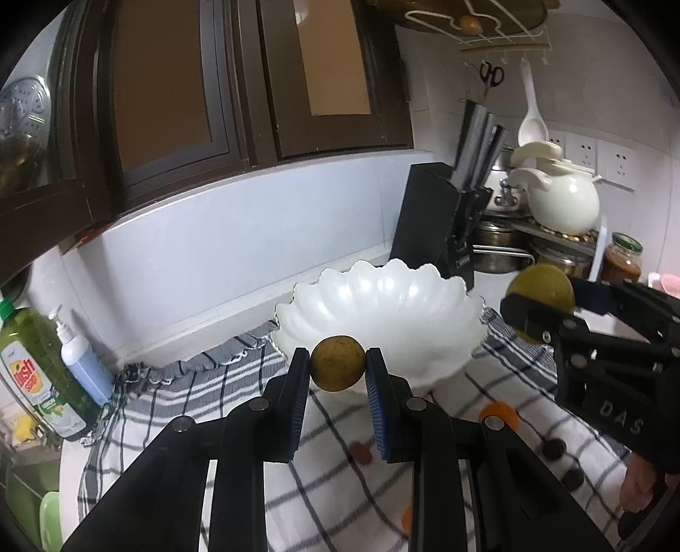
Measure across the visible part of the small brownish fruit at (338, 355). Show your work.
True size: about 2.6 cm
Edges: (338, 335), (338, 392)
Size in pixels = 392 - 335 = 57 px
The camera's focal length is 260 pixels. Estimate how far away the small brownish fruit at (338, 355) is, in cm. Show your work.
Distance = focal length * true size / size in pixels = 260 * 2.6 / 57 = 11.9 cm
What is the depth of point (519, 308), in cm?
11.1
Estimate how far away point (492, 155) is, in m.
0.300
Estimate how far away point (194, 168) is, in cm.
41.1
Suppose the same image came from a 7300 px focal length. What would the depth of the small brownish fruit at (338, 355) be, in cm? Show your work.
Distance = focal length * true size / size in pixels = 7300 * 2.6 / 57 = 333.0 cm
